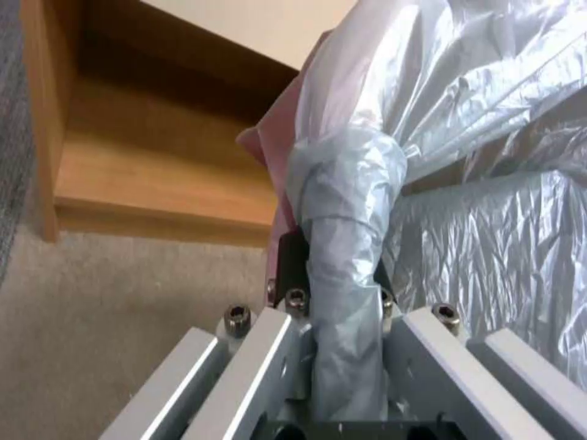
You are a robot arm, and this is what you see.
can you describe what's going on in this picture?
a metal gripper is holding a bunched-up piece of shiny silvery plastic, with something dusty pink just behind it. there's an open wooden shelf unit at the back, standing on a beige floor. more of the crinkly plastic fills the right side.
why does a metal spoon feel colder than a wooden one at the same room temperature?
metal conducts heat away from your hand faster than wood does.
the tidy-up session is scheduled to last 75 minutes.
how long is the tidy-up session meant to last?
it's meant to last 75 minutes.
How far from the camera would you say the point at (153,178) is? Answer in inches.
17.7 inches
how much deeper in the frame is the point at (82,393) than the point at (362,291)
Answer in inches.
9.8 inches
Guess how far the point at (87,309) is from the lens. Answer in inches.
15.2 inches
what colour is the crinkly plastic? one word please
silver
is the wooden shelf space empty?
yes, it looks empty
